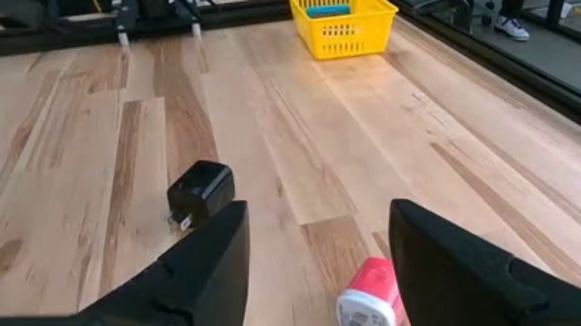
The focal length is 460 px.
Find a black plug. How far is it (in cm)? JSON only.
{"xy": [199, 193], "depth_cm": 30.9}
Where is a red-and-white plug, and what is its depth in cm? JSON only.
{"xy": [368, 309], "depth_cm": 22.1}
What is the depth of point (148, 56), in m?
0.667
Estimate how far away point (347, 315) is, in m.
0.228
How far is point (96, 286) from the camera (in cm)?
28.6
